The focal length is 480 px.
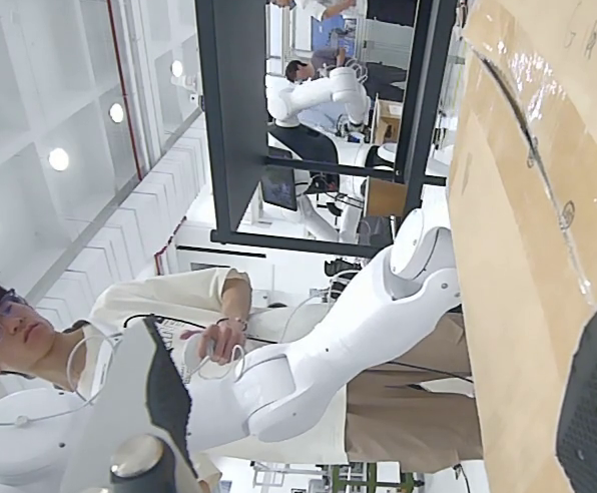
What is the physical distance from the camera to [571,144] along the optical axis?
0.148 meters

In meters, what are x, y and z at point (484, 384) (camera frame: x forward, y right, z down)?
(0.223, 0.088, 0.071)

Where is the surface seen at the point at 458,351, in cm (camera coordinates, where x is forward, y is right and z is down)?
(92.7, 30.7, 22.4)

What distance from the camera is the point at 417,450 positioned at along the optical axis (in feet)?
2.971

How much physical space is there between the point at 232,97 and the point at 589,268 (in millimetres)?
730

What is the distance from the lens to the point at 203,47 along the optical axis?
28.33 inches

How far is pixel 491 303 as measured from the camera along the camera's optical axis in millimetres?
225

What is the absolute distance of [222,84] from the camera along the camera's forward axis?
2.471 feet

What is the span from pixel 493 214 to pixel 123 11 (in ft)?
18.642

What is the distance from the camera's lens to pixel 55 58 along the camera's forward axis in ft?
16.797

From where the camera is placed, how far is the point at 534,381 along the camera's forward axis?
0.164 metres

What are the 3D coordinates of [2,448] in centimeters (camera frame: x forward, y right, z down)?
(53.7, -29.1, 20.3)

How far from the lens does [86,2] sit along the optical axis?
523.8 cm

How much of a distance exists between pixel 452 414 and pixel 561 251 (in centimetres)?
86.3

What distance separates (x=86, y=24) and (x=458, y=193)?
5783 millimetres

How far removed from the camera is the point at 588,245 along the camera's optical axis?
0.130 metres
